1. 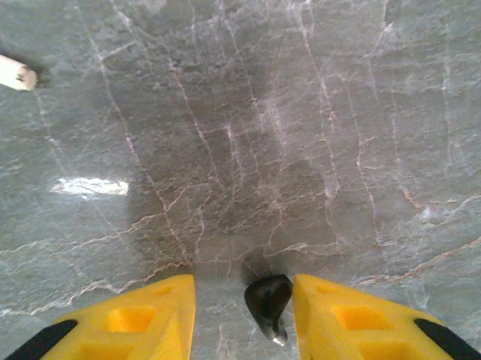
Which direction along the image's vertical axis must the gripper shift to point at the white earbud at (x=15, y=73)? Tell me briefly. Up.
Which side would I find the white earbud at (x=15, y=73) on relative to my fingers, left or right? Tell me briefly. It's left for the white earbud at (x=15, y=73).
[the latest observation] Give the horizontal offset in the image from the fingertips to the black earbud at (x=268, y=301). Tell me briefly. It comes to 8mm to the right.
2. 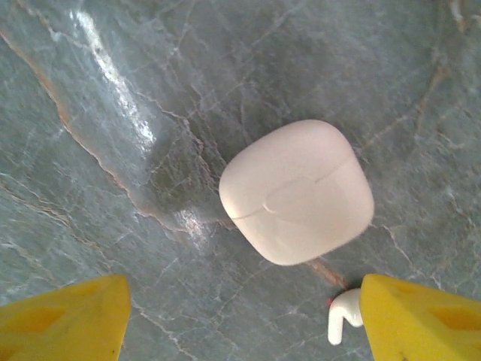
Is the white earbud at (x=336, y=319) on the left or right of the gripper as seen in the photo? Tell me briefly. The answer is right.
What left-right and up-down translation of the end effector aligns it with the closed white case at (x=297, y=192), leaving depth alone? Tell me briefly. You'd go 16mm to the right and 30mm up.
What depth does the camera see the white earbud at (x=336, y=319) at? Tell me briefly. Around 131mm.
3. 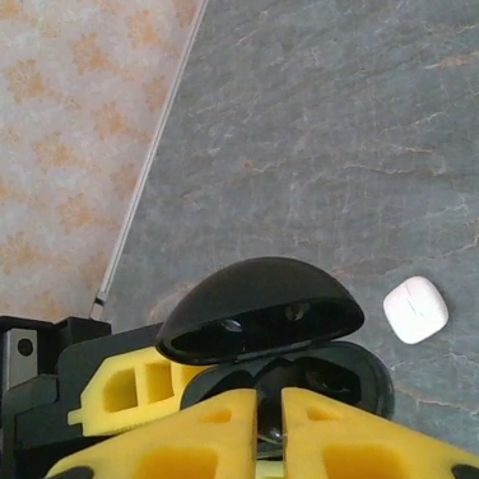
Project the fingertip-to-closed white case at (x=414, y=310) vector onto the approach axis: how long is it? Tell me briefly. Something like 243mm.
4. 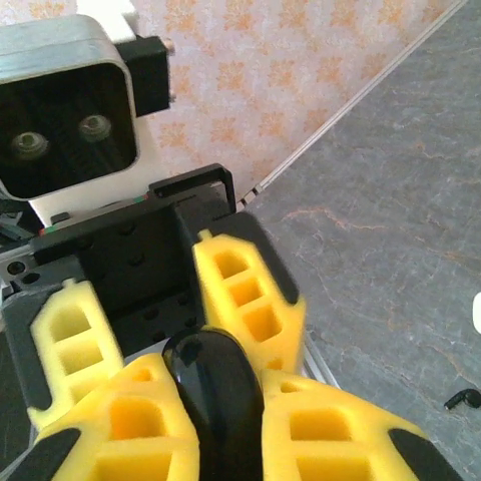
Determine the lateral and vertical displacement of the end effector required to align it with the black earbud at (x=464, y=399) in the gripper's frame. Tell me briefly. 208mm to the right and 211mm down, then it's aligned.
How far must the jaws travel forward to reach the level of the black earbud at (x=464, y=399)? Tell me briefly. Approx. 182mm.
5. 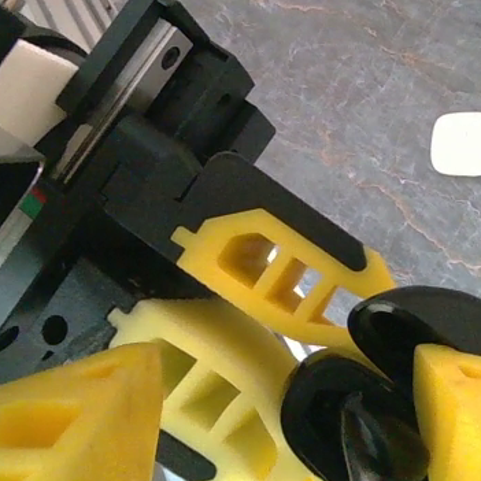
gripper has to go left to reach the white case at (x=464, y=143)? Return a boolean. False
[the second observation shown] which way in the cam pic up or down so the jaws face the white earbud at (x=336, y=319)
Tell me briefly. I'd say down.
